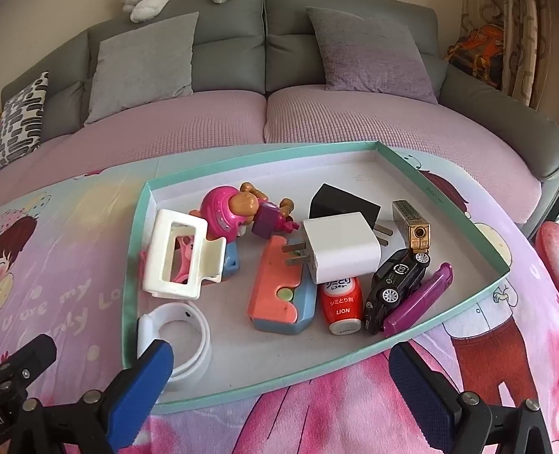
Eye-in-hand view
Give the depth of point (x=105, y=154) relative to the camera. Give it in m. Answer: 0.437 metres
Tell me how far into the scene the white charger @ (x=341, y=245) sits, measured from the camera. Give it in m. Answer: 0.150 metres
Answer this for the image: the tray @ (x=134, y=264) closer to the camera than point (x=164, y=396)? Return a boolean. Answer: false
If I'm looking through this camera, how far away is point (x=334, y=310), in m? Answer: 0.150 metres
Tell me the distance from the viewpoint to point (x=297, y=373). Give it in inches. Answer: 4.5 inches
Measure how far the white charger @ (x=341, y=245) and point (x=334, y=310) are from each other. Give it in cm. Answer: 4.0 centimetres
